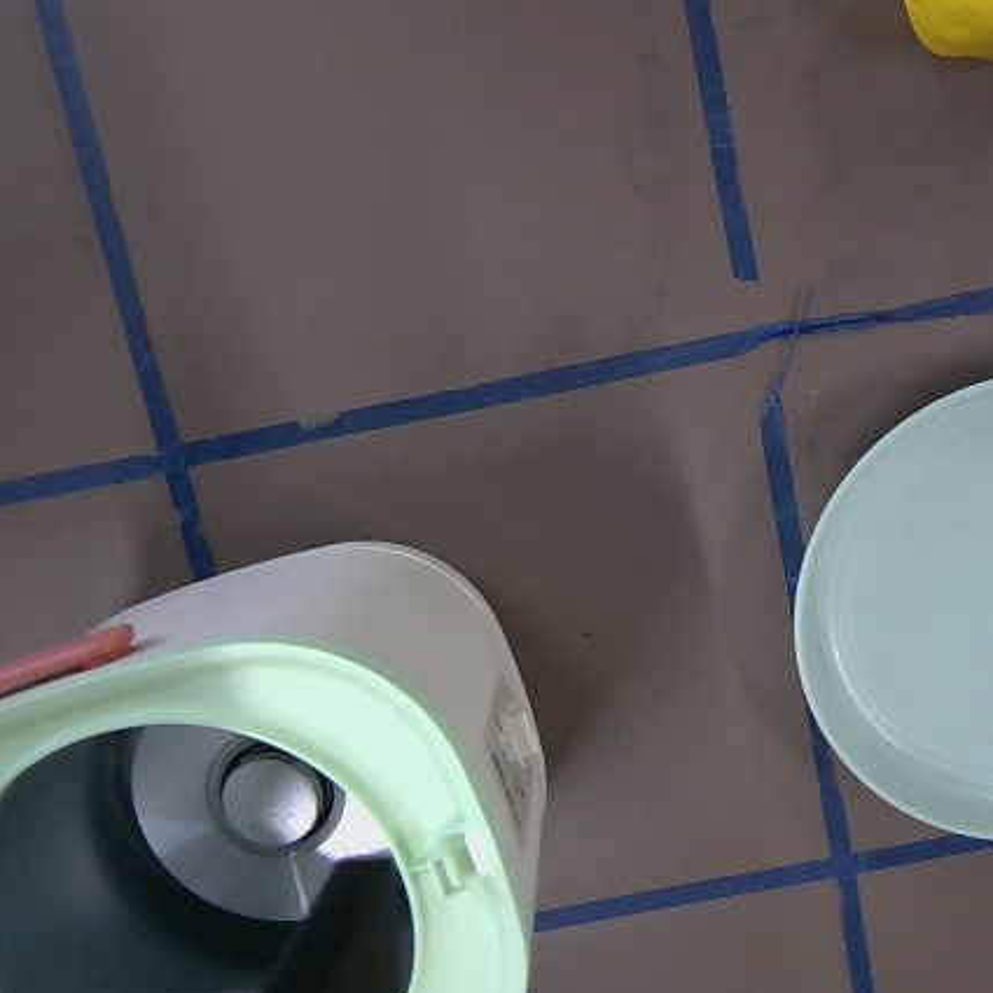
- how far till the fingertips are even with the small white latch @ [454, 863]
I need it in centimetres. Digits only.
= 13.4
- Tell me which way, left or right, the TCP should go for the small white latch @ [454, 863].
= left
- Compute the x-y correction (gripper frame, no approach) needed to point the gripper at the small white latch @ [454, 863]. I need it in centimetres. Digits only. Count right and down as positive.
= [-6.3, 5.9]
